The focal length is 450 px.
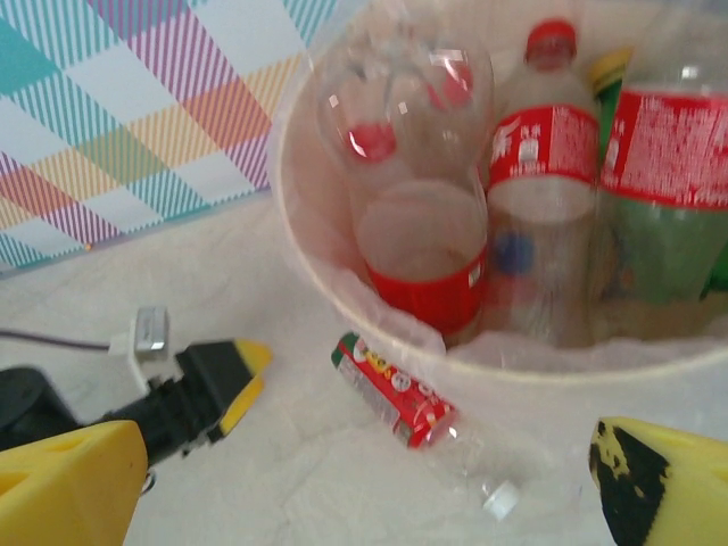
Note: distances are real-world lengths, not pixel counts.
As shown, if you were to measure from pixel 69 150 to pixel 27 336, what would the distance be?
32.3 cm

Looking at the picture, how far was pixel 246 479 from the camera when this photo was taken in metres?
0.48

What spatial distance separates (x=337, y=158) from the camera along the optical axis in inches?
10.99

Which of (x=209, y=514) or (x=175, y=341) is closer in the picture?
(x=209, y=514)

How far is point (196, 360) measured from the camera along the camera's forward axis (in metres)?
0.34

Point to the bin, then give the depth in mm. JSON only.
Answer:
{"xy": [298, 217], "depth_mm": 214}

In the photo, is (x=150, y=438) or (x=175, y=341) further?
(x=175, y=341)

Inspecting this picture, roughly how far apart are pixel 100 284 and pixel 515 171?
679 mm

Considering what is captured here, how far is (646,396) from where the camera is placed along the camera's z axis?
0.464 ft

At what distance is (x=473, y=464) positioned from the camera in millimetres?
413

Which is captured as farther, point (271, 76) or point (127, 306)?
point (127, 306)

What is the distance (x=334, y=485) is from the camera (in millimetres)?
448

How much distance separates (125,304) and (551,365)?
0.66 meters

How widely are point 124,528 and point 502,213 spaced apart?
24.2cm

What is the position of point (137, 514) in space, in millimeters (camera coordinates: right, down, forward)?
(-256, 277, 511)

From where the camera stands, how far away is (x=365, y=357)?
0.43 m

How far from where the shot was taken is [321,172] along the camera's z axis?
0.26 metres

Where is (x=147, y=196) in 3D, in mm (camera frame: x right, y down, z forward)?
(-326, -121, 686)
